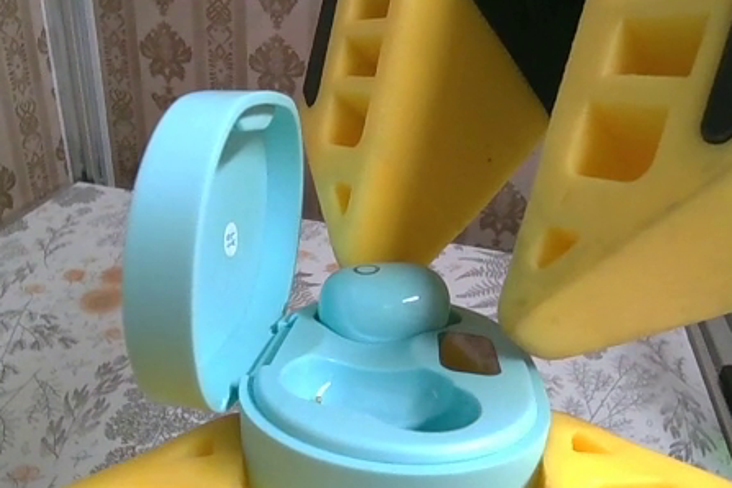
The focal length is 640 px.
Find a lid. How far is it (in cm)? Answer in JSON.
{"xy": [194, 349], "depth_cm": 6.6}
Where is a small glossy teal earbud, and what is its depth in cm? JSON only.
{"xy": [370, 303], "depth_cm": 9.7}
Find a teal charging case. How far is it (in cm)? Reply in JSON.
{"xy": [370, 370], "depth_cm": 8.6}
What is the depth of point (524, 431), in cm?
7.3
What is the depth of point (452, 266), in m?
0.674
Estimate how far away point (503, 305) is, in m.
0.086
